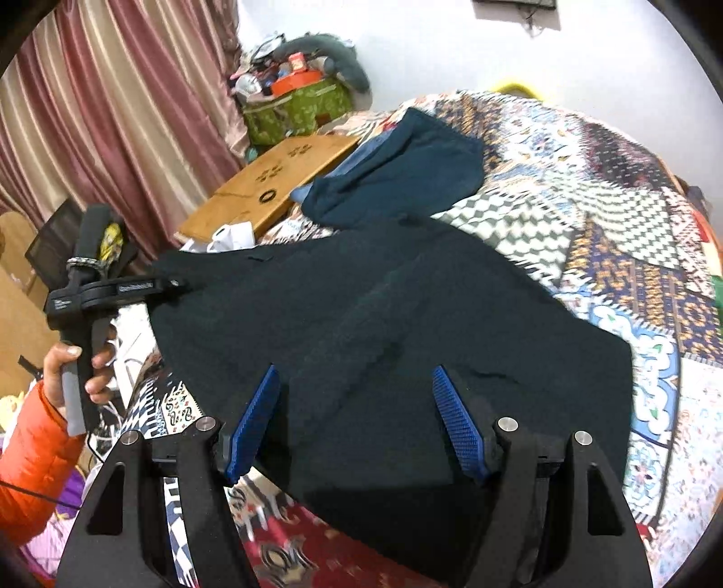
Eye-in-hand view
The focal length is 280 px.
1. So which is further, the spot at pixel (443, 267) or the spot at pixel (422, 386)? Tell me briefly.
The spot at pixel (443, 267) lies farther out.
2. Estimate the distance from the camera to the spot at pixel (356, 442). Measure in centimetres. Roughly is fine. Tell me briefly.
Estimated at 12 cm.
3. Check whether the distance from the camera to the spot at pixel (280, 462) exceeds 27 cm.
No
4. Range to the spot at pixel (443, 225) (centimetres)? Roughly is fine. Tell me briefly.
24 cm from the camera.
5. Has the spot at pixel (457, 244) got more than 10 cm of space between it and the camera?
Yes
